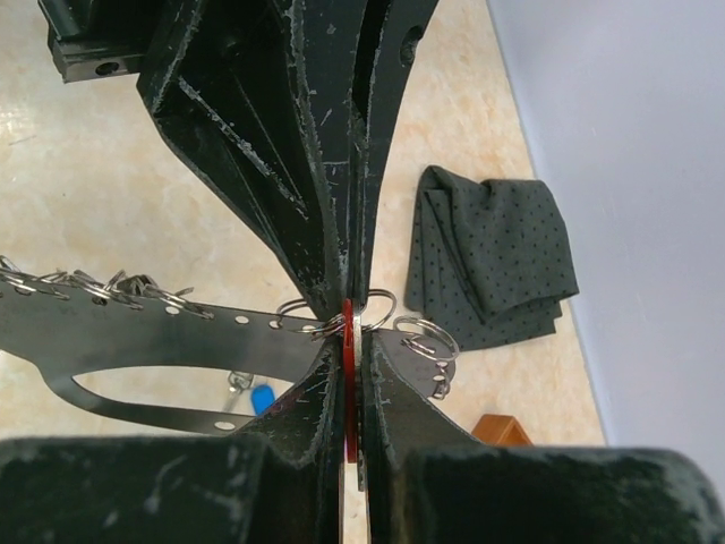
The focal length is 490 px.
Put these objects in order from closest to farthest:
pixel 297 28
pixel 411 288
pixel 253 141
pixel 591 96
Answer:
1. pixel 297 28
2. pixel 253 141
3. pixel 411 288
4. pixel 591 96

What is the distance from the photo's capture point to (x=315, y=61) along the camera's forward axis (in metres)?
0.098

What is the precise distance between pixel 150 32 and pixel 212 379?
34.9 centimetres

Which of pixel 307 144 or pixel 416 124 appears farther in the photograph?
pixel 416 124

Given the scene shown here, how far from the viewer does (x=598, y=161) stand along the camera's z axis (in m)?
0.695

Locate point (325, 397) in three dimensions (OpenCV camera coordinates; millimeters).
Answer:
(-7, 24, 92)

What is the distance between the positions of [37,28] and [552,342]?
69.0cm

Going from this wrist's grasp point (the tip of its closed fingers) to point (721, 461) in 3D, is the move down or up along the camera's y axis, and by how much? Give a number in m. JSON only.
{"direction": "down", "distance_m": 0.233}

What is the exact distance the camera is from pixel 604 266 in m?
0.717

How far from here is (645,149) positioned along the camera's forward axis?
64.3 cm

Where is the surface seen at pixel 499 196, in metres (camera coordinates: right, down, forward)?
(0.173, -0.095, 0.619)

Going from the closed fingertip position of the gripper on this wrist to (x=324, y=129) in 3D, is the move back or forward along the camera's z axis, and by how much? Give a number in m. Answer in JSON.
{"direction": "back", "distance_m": 0.039}

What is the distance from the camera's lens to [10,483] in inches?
1.24

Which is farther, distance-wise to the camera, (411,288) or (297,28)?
(411,288)

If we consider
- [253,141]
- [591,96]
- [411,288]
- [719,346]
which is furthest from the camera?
[591,96]

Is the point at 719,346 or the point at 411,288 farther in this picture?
the point at 719,346

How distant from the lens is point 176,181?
17.43 inches

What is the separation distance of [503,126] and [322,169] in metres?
0.679

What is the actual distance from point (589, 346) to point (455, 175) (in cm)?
36.5

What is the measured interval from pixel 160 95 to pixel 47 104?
346mm

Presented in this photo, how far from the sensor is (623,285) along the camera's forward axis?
2.295ft

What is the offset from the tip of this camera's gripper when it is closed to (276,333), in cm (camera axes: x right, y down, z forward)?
(-2.6, -0.1, 1.2)

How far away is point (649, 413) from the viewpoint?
2.307 feet

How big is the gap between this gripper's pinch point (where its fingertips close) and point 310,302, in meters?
0.019

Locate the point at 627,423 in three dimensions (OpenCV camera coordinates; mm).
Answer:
(405, 231, 734)

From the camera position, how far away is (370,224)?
0.447ft

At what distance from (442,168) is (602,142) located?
0.264m
